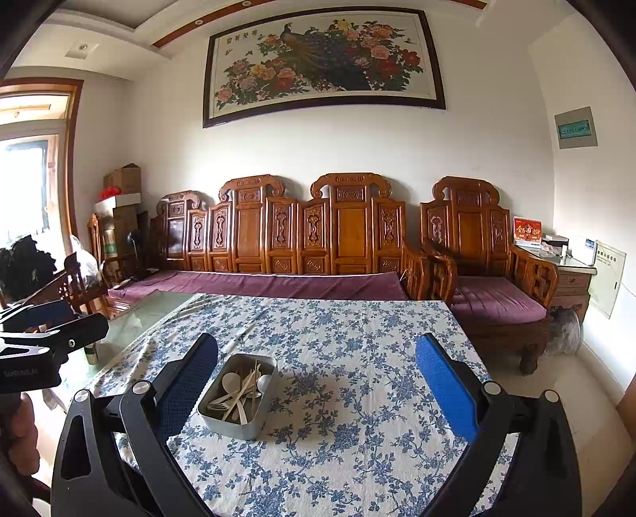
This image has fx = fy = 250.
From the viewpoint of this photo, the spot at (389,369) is 0.546 m away.
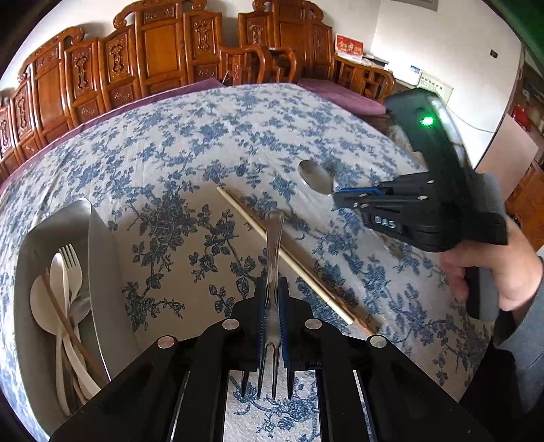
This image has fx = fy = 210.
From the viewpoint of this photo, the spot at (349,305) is 0.161 m away.
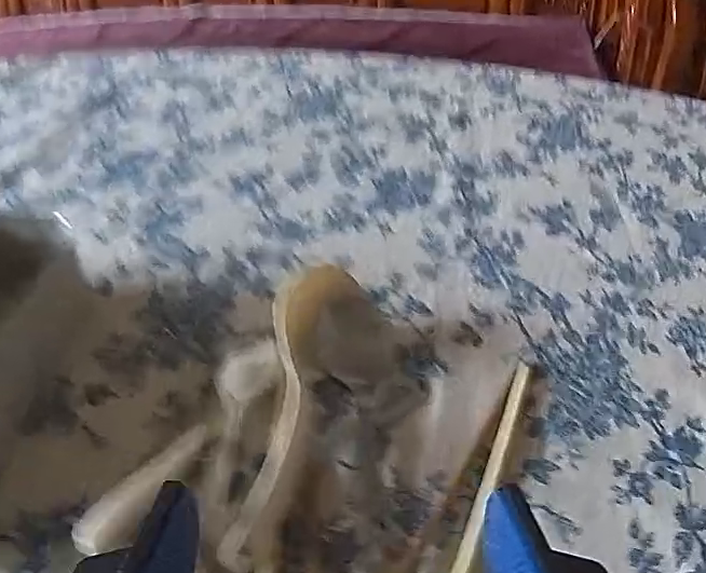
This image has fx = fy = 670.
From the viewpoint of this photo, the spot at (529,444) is 0.307 m away.
